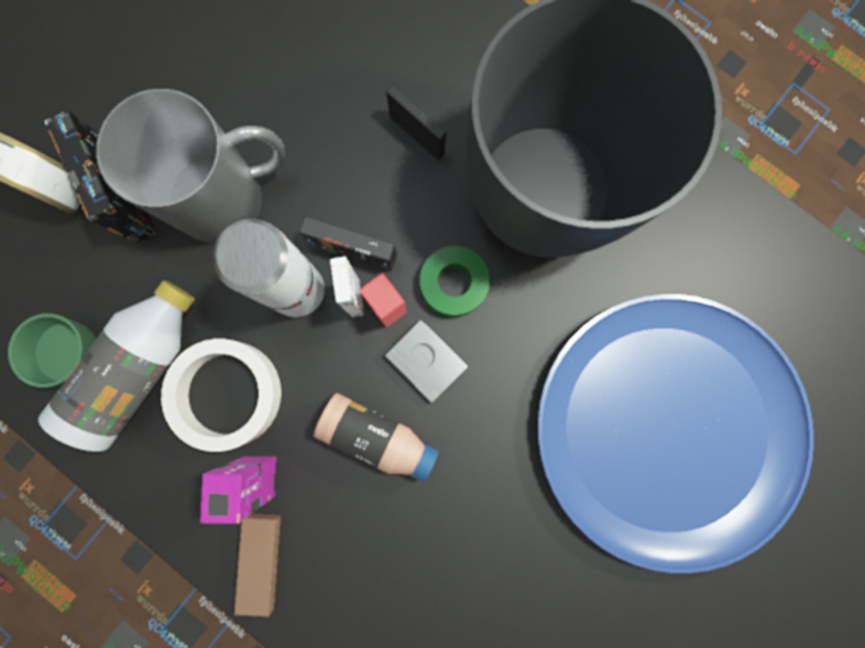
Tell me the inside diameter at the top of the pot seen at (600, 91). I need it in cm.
~16.1 centimeters.
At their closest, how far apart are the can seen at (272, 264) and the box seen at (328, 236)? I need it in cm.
~1.9 centimeters.
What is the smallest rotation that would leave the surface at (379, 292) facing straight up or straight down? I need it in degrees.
~0°.
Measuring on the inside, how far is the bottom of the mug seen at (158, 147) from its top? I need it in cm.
~10.3 centimeters.
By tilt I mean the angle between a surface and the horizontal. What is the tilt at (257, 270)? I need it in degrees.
~0°.
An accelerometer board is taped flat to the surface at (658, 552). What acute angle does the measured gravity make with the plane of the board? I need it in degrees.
~63°.
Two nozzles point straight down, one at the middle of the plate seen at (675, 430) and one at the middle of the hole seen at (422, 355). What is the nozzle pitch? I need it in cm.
~23.9 centimeters.
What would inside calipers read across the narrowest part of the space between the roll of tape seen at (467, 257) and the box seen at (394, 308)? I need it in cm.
~2.1 centimeters.
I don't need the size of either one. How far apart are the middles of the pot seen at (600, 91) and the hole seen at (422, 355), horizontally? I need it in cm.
~20.1 centimeters.
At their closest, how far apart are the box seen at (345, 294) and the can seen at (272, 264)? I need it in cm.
~2.2 centimeters.
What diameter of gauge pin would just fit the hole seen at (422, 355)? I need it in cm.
~2.4 centimeters.
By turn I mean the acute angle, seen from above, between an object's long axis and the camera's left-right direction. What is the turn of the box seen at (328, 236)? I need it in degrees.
~18°.
